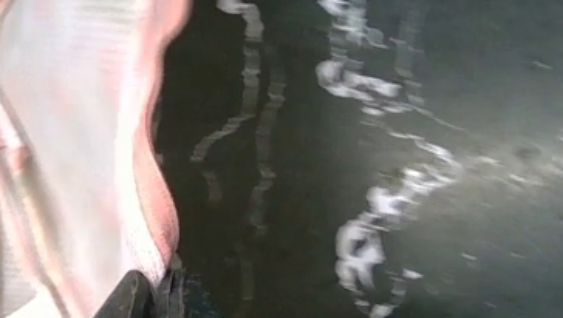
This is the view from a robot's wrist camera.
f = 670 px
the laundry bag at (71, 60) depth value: 27.4 cm
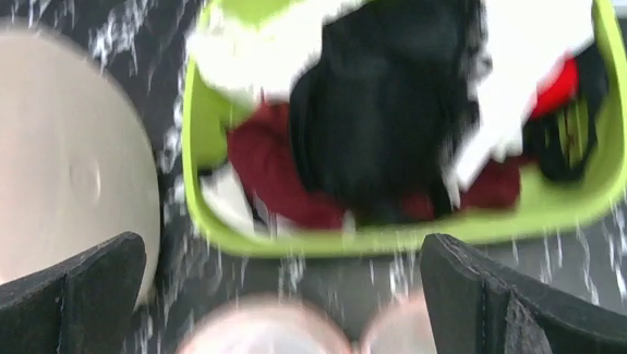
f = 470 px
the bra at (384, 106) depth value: 37.8 cm
